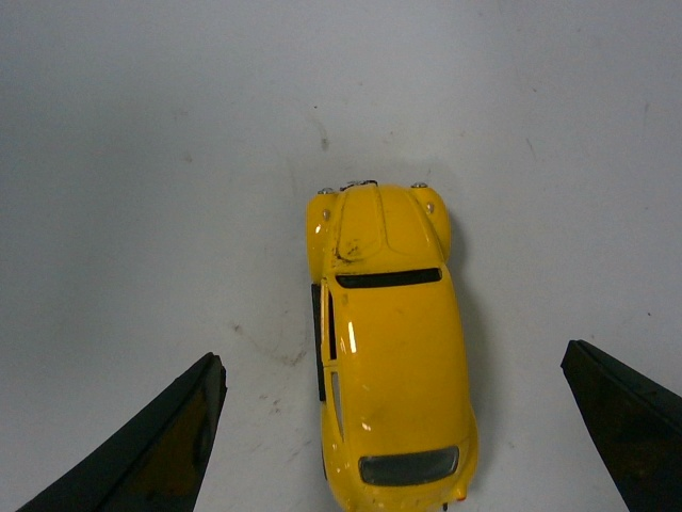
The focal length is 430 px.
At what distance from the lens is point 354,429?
0.11 meters

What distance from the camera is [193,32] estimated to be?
176 millimetres

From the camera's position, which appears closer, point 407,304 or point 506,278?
point 407,304

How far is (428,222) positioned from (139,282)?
101mm

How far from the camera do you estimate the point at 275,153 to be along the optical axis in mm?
162

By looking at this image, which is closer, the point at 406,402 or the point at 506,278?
the point at 406,402

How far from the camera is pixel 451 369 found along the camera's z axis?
0.11 m

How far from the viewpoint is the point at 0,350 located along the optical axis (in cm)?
14.0

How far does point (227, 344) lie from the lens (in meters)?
0.14

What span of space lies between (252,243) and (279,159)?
3.5 centimetres

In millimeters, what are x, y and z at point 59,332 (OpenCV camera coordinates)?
(-95, 24, 142)

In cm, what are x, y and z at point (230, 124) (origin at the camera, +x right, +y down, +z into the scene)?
(-4.3, -5.3, 16.5)

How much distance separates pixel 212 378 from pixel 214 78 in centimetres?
12.8

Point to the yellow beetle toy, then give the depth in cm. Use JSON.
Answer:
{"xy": [389, 353], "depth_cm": 11.1}

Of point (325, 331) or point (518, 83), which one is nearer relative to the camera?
point (325, 331)

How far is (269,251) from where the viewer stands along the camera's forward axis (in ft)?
0.49

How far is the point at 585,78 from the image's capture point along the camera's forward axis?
0.581 ft

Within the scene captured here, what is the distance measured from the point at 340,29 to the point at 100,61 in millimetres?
99
